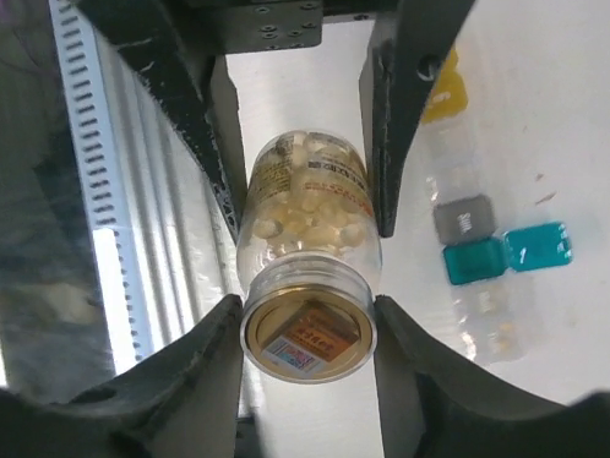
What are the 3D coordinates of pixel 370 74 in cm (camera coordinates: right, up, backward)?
(2.3, 5.3, -16.6)

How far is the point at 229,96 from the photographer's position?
184 mm

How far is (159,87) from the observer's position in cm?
13.9

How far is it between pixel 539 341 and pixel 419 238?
0.113 m

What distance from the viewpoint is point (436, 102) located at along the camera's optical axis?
32.7cm

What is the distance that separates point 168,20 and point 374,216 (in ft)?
0.307

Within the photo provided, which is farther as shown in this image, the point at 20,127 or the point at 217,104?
the point at 20,127

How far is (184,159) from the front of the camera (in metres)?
0.393

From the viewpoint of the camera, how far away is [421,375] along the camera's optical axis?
84 millimetres

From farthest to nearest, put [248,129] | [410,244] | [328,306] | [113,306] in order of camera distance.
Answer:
[113,306] > [248,129] > [410,244] > [328,306]

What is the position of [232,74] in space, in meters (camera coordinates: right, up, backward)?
(-0.057, 0.122, -0.382)

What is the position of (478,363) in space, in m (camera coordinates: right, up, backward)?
(0.119, -0.092, -0.321)

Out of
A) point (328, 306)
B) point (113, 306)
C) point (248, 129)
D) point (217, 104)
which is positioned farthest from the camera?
point (113, 306)

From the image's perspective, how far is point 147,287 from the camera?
1.306 ft

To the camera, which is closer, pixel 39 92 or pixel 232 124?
pixel 232 124

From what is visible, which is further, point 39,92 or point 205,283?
point 39,92

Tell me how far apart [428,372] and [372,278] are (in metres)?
0.073

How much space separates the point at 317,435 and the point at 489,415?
0.340m

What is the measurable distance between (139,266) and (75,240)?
0.212 feet

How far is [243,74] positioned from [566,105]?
0.785ft

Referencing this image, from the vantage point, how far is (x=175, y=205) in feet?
1.290

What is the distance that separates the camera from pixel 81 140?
41.2 cm

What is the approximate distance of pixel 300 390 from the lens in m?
0.369
